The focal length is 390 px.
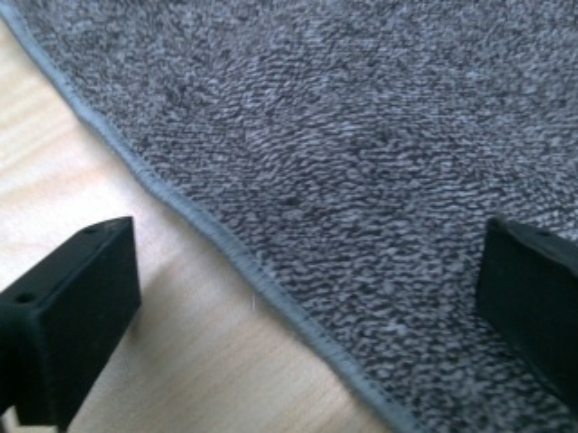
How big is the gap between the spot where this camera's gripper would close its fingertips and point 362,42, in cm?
6.7

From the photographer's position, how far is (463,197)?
0.101 m

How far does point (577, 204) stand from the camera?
0.101 m

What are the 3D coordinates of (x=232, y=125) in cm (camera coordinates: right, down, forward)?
(-1.6, -2.5, 10.9)

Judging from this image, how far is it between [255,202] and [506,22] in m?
0.105

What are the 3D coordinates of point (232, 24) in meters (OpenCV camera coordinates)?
(-0.019, -0.065, 0.131)

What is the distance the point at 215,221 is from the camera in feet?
0.321

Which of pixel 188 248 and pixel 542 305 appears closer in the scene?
pixel 542 305

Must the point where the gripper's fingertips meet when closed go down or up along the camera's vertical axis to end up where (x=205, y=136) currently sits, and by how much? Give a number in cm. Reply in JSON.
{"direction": "up", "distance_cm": 3.0}

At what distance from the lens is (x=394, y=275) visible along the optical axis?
9.3 cm

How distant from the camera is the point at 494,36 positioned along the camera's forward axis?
0.420 ft

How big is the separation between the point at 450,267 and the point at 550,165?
0.138ft

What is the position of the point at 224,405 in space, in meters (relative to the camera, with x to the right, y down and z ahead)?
(-0.015, 0.045, 0.092)

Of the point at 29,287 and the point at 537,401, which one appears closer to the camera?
the point at 29,287

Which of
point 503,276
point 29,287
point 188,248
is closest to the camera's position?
point 29,287

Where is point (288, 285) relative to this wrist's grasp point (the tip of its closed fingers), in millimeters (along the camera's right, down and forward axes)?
(-5, 9, -22)

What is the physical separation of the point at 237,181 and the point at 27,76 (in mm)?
87

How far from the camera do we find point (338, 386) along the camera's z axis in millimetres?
88

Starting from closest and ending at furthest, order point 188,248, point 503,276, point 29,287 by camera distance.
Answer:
1. point 29,287
2. point 503,276
3. point 188,248

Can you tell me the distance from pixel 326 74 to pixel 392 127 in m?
0.027

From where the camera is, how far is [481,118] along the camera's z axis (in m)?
0.112

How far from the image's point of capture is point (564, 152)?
0.108 metres

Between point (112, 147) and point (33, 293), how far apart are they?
0.061m

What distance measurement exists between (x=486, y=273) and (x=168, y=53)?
110mm

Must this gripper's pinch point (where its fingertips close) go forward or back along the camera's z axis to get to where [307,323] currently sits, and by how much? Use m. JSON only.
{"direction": "back", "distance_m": 0.025}

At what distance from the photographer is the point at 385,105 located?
4.41 inches
